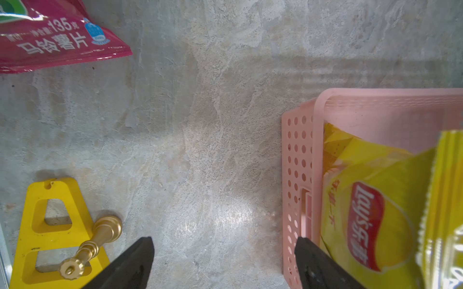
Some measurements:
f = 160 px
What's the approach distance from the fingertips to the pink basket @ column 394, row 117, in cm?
19.4
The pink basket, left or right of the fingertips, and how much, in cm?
27.5 to the right
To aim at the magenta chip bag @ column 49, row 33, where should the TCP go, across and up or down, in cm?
13.4 to the left and 10.8 up
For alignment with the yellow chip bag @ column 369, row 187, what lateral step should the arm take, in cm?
9.6 to the right
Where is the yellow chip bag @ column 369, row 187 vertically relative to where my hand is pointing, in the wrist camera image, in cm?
2.0 up
